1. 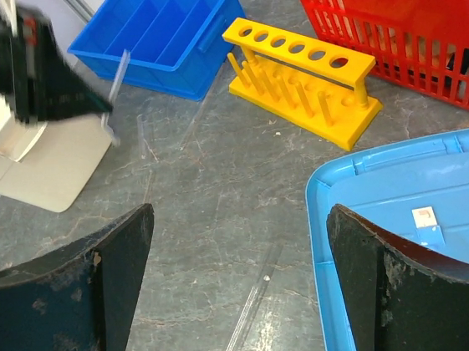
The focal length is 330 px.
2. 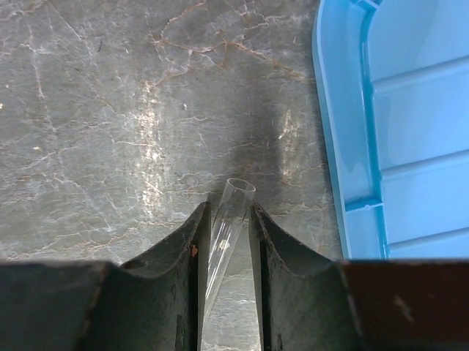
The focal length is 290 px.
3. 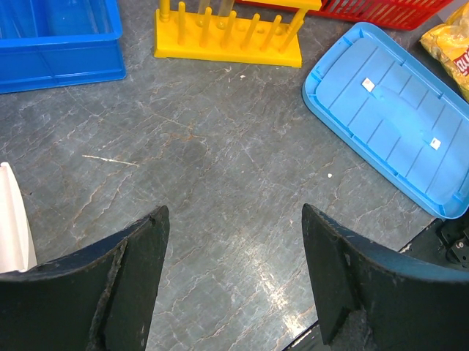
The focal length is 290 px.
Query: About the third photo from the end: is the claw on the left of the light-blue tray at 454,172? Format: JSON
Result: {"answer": true}
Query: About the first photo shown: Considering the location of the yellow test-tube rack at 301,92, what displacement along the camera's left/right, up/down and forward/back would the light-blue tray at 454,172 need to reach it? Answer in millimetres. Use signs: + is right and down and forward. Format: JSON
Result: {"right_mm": -155, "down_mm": -98, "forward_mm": 56}
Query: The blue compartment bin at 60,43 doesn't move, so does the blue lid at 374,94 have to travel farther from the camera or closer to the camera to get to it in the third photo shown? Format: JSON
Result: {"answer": "closer"}
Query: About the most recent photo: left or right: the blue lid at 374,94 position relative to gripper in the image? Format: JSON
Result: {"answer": "right"}
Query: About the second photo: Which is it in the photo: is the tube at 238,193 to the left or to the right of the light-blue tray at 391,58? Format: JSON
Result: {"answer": "left"}
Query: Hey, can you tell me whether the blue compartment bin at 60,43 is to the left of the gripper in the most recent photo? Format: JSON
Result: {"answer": true}
